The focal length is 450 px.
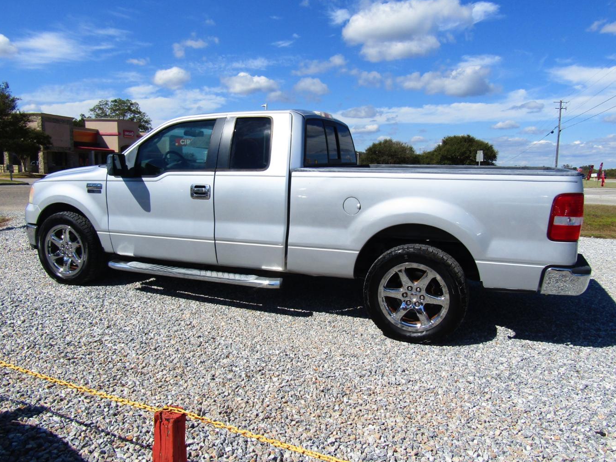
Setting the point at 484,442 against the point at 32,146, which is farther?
the point at 32,146

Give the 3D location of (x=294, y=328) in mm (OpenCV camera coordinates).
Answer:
(-123, 926, 4279)

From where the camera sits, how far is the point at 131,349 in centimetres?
374

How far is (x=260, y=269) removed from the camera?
4.52 m

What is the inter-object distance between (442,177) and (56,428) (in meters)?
3.25

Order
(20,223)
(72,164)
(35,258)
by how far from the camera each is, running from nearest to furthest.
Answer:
(35,258)
(20,223)
(72,164)

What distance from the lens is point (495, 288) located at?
12.4 ft

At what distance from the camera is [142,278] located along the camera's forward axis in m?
5.91

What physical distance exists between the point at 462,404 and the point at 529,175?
1848 millimetres

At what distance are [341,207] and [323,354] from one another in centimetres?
129

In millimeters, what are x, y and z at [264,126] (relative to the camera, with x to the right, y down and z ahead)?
(-440, -1051, 4536)

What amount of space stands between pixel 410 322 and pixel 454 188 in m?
1.27

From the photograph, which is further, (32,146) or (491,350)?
(32,146)

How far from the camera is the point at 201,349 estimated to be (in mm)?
3774

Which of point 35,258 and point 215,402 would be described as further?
point 35,258

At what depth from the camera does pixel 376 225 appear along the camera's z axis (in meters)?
3.97

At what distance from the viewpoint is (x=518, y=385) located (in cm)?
328

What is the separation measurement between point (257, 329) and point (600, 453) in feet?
8.98

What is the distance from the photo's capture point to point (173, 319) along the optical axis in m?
4.45

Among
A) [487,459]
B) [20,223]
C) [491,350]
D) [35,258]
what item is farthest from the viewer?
[20,223]

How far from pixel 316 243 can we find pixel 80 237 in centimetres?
293

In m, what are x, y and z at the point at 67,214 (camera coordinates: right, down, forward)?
(-2.82, -0.19, 5.31)

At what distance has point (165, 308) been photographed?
15.6 ft
